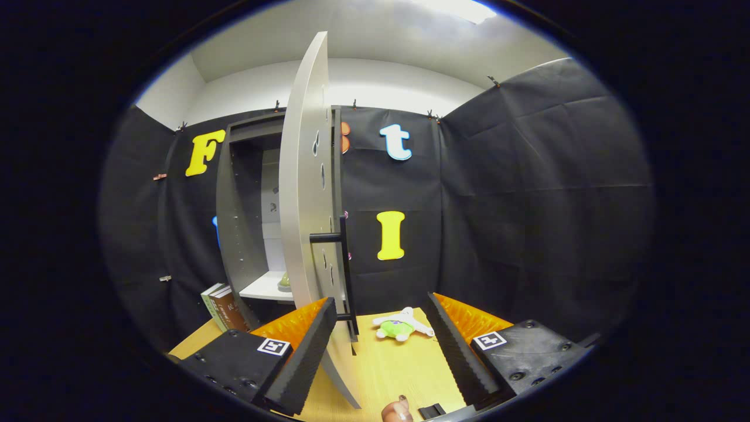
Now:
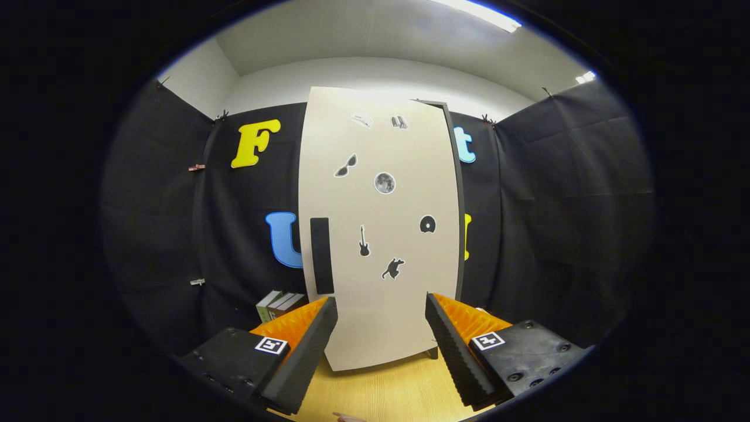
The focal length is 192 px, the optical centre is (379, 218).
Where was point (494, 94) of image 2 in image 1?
[448, 88]
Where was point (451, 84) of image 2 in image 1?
[400, 81]
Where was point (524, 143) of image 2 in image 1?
[467, 136]
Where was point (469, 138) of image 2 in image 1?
[406, 135]
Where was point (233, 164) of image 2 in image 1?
[187, 173]
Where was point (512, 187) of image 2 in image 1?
[453, 183]
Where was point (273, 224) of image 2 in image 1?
[218, 225]
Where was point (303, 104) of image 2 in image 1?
[249, 113]
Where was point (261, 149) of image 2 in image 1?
[209, 158]
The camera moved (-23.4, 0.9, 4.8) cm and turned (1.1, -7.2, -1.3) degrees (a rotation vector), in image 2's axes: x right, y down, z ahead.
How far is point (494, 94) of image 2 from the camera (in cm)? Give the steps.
Same point in image 1: (448, 88)
Lens distortion: too large to triangulate
Depth: about 104.9 cm
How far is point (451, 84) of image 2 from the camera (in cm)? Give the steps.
Same point in image 1: (400, 81)
Lens distortion: too large to triangulate
Depth: about 98.8 cm
